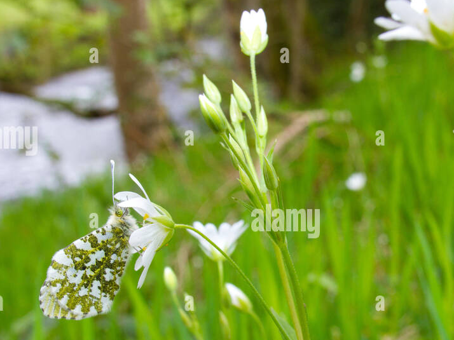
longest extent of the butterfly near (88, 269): 0.026 m
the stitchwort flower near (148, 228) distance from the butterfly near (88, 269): 0.016 m
